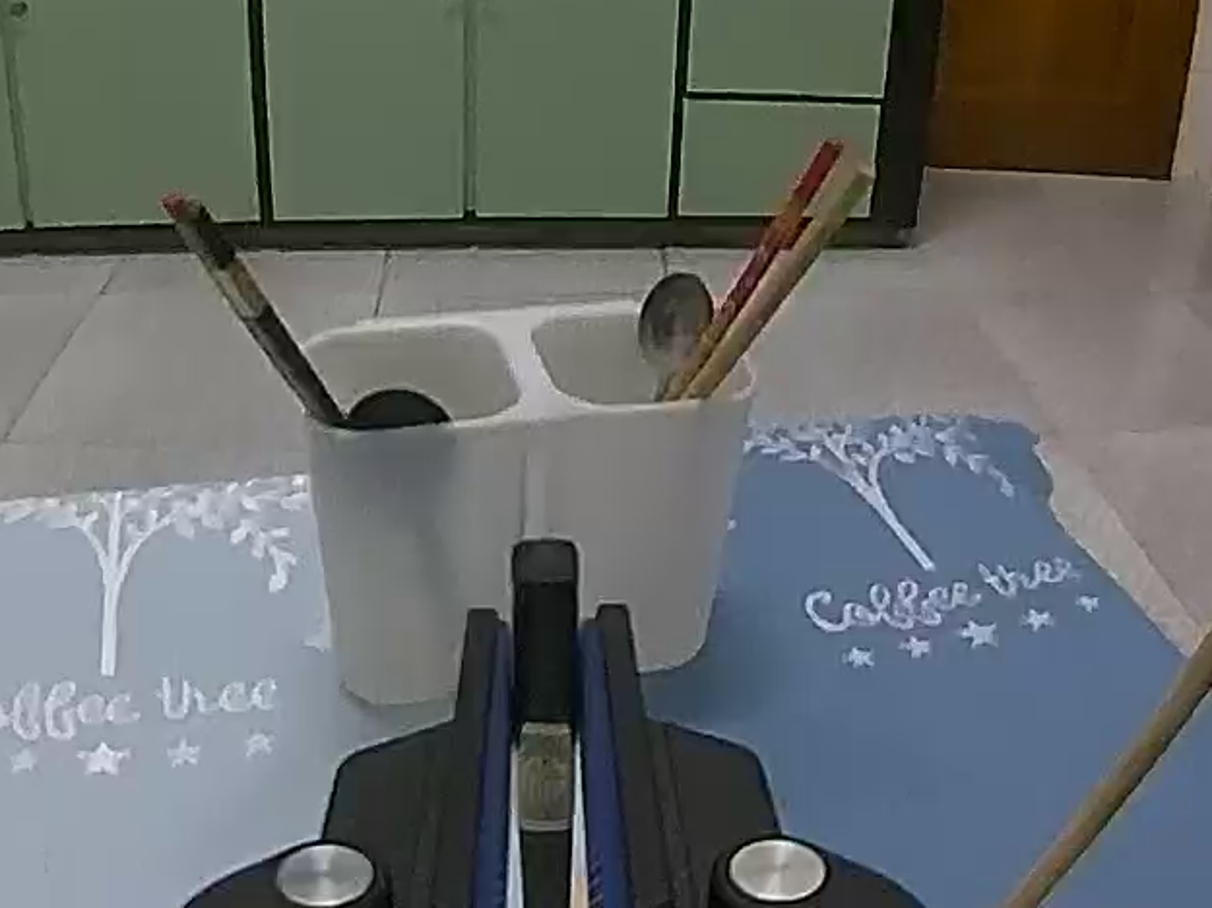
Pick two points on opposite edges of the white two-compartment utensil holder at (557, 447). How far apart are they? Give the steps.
Actual size ≈ 14.1 cm
Edge pixels: (315, 519), (731, 485)
Size in pixels = √((731 - 315)² + (519 - 485)²) = 417 px
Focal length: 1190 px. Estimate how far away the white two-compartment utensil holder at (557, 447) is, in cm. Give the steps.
Depth = focal length · actual size / size in pixels = 1190 · 14.1 / 417 = 40.2 cm
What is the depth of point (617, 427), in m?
0.38
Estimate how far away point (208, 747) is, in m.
0.40
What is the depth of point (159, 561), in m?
0.48
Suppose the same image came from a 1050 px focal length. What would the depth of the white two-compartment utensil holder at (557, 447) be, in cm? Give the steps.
Depth = focal length · actual size / size in pixels = 1050 · 14.1 / 417 = 35.5 cm
